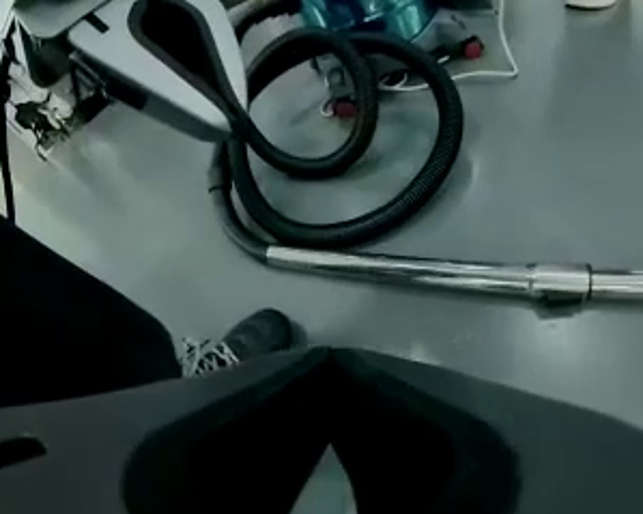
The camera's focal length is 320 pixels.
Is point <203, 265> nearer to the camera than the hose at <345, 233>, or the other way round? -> hose at <345, 233>
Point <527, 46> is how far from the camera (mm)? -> 551
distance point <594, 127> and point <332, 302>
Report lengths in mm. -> 501
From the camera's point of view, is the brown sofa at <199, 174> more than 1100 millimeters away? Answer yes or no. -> Not visible.
